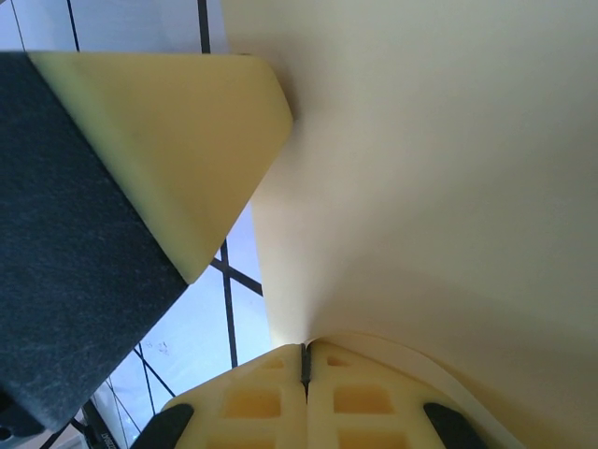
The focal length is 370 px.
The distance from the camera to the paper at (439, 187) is 0.059 meters.
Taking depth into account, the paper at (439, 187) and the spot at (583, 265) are 0.022 meters apart.
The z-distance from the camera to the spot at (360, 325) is 0.080 meters.
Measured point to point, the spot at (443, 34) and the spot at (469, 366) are 0.054 meters apart.
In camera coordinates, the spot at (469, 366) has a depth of 0.064 meters.
